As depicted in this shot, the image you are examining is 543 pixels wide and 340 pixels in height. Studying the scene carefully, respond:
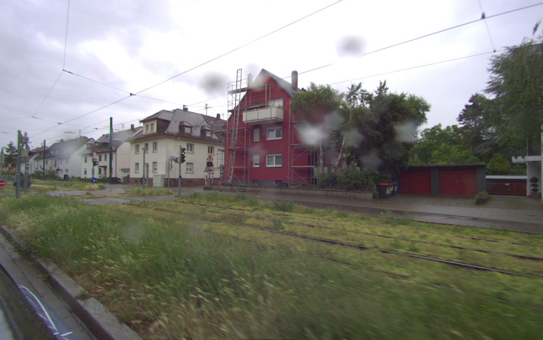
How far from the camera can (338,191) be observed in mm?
21104

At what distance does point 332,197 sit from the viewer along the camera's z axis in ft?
69.2

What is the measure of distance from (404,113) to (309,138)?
24.9 feet

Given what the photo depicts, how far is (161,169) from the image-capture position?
38.2m

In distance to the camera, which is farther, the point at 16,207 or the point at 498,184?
the point at 498,184

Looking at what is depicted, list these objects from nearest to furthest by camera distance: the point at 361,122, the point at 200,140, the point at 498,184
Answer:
1. the point at 361,122
2. the point at 498,184
3. the point at 200,140

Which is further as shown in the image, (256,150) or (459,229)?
(256,150)

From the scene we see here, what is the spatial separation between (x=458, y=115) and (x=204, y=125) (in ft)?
140

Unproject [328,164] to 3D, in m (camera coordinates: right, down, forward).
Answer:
(6.54, -0.43, 30.15)

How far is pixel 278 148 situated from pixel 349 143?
414 inches

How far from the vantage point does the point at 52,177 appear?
79.5 metres

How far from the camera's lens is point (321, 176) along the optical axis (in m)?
23.1

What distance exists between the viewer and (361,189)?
19.8 meters

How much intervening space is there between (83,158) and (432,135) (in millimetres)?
76500

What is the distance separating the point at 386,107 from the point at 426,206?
8204mm

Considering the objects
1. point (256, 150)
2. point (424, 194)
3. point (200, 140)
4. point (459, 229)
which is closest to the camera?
point (459, 229)

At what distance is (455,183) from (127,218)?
23275mm

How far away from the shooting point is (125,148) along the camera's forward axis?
57.0 m

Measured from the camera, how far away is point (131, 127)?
6047 cm

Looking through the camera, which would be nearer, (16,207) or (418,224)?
(418,224)

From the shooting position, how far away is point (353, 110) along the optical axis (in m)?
20.4

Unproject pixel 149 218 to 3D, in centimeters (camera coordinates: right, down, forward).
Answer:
(-437, 177, 1048)

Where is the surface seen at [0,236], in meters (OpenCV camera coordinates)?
(-6.69, 1.63, 7.08)
